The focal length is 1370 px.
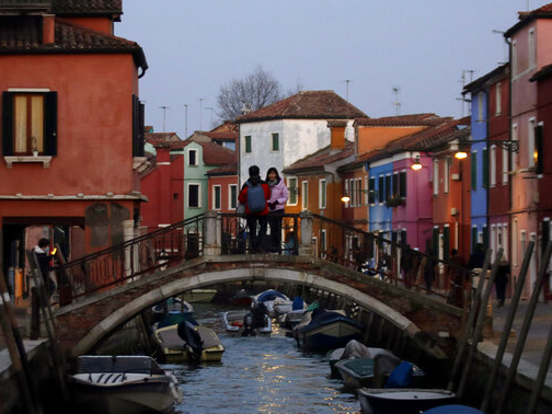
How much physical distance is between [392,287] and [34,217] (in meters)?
8.10

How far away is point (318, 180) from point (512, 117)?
86.7 feet

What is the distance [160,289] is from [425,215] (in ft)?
86.1

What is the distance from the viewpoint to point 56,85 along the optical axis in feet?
88.6

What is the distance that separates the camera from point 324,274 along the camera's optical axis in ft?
74.6

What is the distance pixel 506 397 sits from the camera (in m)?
15.6

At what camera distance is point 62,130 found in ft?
88.5

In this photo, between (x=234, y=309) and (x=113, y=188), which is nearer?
(x=113, y=188)

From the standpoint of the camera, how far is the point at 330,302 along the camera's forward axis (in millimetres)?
45033

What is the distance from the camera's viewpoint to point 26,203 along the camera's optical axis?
2687 cm

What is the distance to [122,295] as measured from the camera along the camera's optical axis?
2242cm

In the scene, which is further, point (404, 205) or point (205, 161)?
point (205, 161)

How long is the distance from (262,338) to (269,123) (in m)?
31.3

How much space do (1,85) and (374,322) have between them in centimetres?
1043

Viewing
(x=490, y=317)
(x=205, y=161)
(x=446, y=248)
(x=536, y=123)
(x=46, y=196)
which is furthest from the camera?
(x=205, y=161)

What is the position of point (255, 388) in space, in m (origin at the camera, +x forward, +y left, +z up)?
(23.28, 0.35, -3.10)

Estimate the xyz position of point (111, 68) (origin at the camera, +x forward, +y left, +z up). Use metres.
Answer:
(27.13, 3.28, 2.76)

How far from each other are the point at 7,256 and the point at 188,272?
6.76m

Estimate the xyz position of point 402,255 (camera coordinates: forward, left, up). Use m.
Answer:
(23.28, -2.15, -0.83)

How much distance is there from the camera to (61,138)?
88.5 feet

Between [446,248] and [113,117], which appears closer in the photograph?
[113,117]

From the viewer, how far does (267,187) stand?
22767 millimetres

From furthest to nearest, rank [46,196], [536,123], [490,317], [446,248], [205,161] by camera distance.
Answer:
[205,161] → [446,248] → [536,123] → [46,196] → [490,317]
